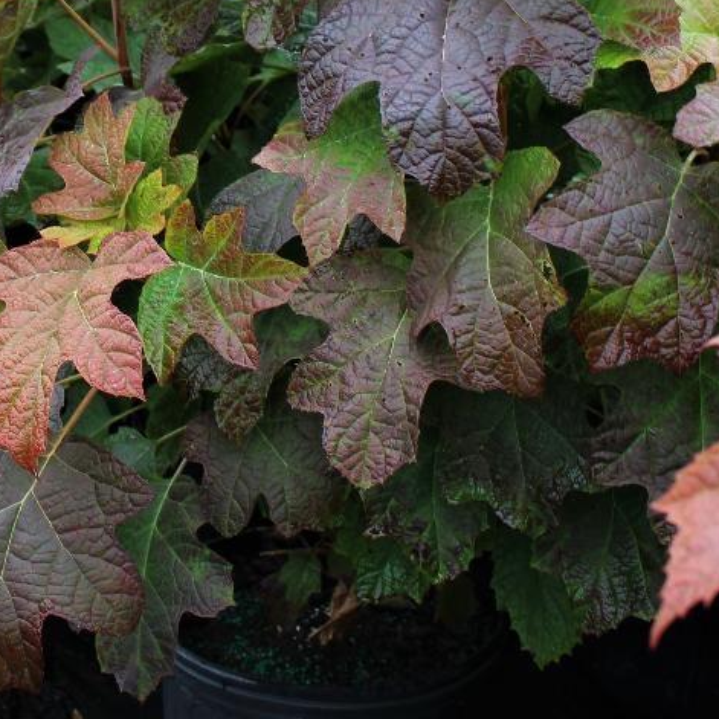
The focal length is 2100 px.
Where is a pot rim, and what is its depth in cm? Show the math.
Pixel: (339, 692)
Endpoints: (174, 673), (495, 664)
Span in pixels = √((495 − 174)² + (673 − 664)²) = 321 px
Physical span ≈ 26.9 cm
Depth = focal length × physical span ÷ span in pixels = 2100 × 26.9 ÷ 321 = 176.0 cm
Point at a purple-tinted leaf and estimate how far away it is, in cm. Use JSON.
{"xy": [17, 550], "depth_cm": 159.6}
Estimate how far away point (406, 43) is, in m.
1.48
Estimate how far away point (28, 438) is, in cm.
147.5
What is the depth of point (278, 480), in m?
1.61
